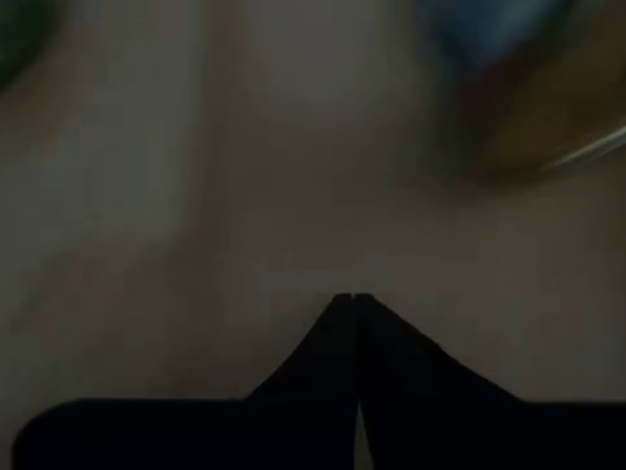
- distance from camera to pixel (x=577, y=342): 10.5 cm.
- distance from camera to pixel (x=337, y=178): 12.1 cm.
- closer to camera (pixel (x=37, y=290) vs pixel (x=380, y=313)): Pixel (x=380, y=313).
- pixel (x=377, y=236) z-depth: 11.5 cm.
